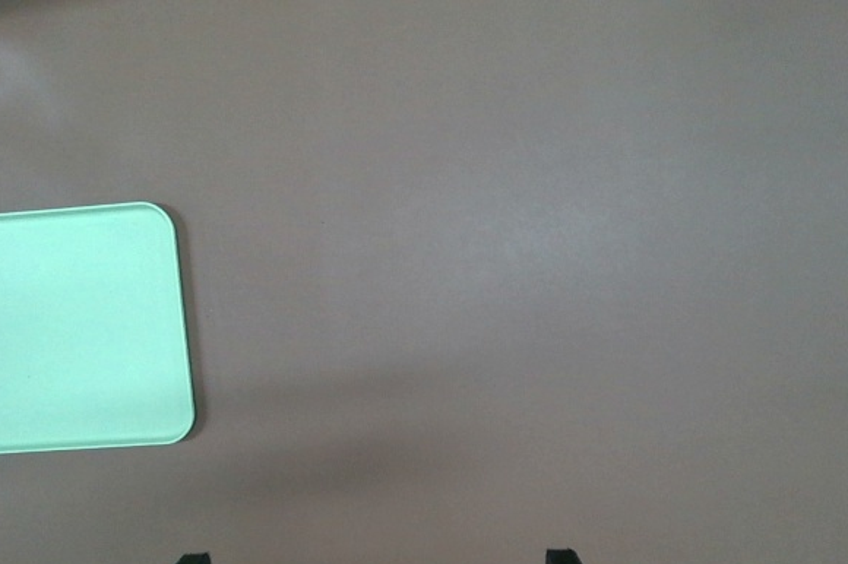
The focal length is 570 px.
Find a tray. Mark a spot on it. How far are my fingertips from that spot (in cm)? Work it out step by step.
Where the fingertips would meet: at (380, 559), depth ≈ 16.4 cm
Tray: at (67, 357), depth ≈ 63.0 cm
Forward = object depth − fingertip depth = 63.0 − 16.4 = 46.6 cm
Right of the fingertips ≈ -38.1 cm
Down from the fingertips ≈ -5.5 cm
Distance = √(forward² + right² + down²) = √(46.6² + (-38.1)² + (-5.5)²) = 60.4 cm
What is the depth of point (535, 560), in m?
0.631
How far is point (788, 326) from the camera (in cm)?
59.2
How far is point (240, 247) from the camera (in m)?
0.613
